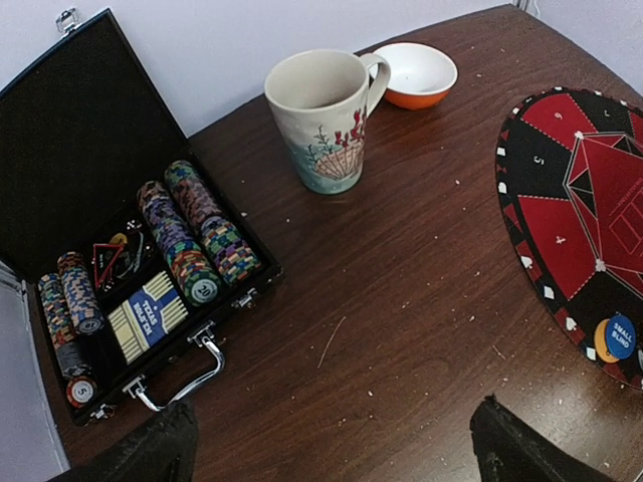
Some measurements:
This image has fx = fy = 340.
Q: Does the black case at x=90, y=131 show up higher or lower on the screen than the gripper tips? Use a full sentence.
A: In the image, the black case at x=90, y=131 appears higher than the gripper tips.
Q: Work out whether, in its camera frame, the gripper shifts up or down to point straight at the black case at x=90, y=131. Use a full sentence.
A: In this camera frame, the fingers aim at the black case once they move up.
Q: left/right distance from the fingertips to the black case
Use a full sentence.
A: The lateral offset of the black case from the gripper fingertips is 0.280 meters to the left.
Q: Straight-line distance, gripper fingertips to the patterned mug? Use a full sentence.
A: The Euclidean distance from the gripper fingertips to the patterned mug is 0.307 meters.
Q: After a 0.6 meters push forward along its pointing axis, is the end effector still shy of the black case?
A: No
